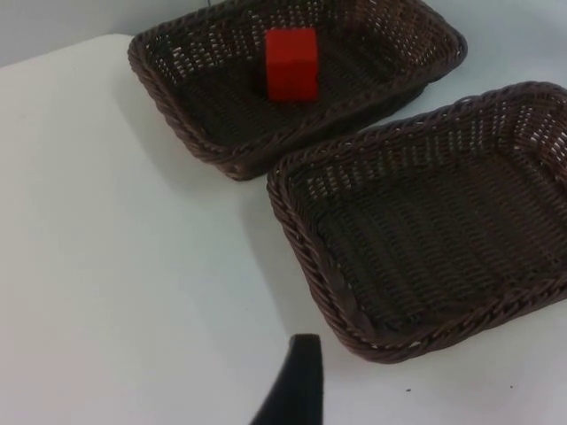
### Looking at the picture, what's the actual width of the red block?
Approximately 5cm.

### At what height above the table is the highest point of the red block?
Approximately 7cm.

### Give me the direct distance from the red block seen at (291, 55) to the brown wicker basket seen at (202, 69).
Approximately 11cm.

